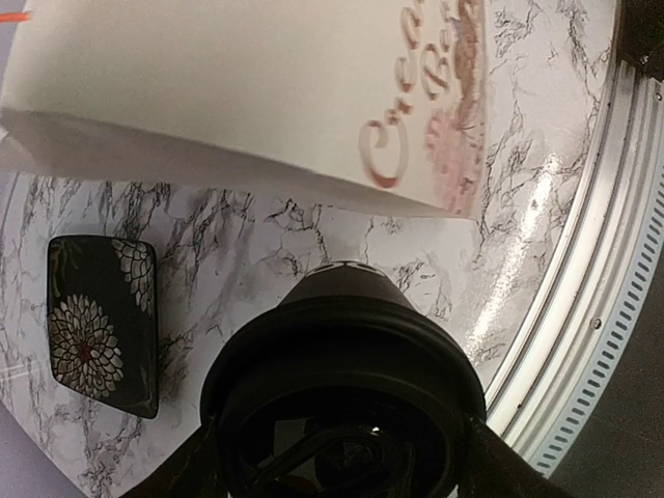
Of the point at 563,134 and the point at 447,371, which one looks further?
the point at 563,134

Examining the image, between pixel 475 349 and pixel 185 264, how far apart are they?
290 millimetres

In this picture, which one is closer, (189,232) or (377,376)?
(377,376)

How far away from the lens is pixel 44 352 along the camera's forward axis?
37.2 cm

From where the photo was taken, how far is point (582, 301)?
275mm

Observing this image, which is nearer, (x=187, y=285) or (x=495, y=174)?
(x=495, y=174)

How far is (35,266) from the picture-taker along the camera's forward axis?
0.375 meters

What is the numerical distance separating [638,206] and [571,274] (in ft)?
0.372

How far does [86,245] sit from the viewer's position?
33.4cm

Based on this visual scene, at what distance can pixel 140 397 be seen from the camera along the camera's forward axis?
1.049 feet

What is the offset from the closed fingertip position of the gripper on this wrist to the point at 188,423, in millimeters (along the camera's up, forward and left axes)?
(-131, 238, 166)

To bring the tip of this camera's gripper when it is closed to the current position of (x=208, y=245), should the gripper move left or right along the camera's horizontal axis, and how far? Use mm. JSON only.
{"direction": "left", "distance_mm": 129}

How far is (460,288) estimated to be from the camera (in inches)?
11.48

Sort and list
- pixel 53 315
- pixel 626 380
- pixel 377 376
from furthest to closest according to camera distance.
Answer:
pixel 53 315 → pixel 626 380 → pixel 377 376

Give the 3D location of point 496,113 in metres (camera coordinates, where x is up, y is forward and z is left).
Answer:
(0.134, 0.288, -0.148)

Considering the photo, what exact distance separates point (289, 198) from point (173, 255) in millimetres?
137

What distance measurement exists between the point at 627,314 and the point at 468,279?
0.183 m

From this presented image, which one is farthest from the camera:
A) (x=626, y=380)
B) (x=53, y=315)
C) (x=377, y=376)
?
(x=53, y=315)

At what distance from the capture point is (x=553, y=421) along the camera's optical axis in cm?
27.6

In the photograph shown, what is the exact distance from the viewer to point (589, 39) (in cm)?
26.9

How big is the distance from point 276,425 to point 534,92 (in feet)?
1.160

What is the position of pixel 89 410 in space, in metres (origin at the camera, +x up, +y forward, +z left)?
(-0.206, 0.357, 0.333)

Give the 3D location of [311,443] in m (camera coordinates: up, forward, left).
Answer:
(-0.047, 0.080, 0.007)

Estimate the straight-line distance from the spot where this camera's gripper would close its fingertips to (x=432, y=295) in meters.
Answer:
0.219

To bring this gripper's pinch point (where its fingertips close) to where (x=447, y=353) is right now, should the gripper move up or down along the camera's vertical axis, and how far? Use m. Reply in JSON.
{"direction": "up", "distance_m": 0.028}

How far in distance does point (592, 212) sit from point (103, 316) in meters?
0.534

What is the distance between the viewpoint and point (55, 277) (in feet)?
1.118
